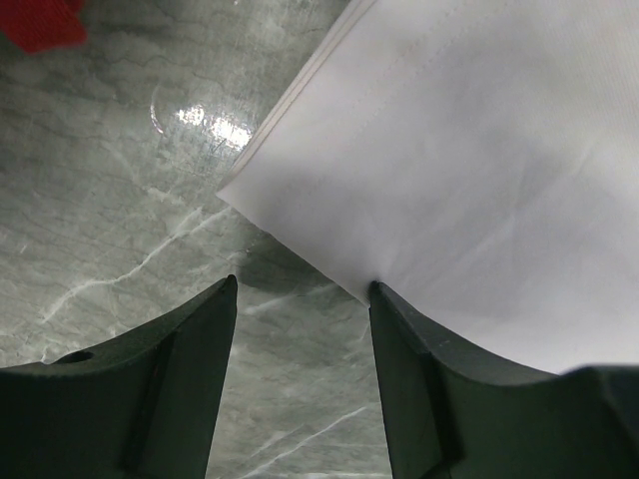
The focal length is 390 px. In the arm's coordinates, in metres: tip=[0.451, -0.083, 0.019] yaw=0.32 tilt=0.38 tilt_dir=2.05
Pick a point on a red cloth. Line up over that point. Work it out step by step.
Red cloth: at (38, 25)
Where the gripper would land: (304, 278)
Offset right in the image ≈ -0.044 m
Offset up in the image ≈ 0.087 m
Image right, in the arm's axes = (cos(yaw), sin(yaw)) = (cos(0.32), sin(0.32)) = (0.949, 0.315)
Image up, in the arm's axes = (-sin(yaw), cos(yaw)) = (-0.315, 0.949)
Move = offset right * image right + offset up * image up = -0.044 * (0.949, 0.315) + 0.087 * (-0.315, 0.949) = (-0.069, 0.069) m
Goal = tip + move = (0.451, -0.083) + (-0.069, 0.069) = (0.382, -0.014) m
Length of the move = sqrt((-0.069)^2 + 0.069^2) = 0.098 m
Lined up to begin with (within 0.02 m)? 0.098 >= 0.02, so no
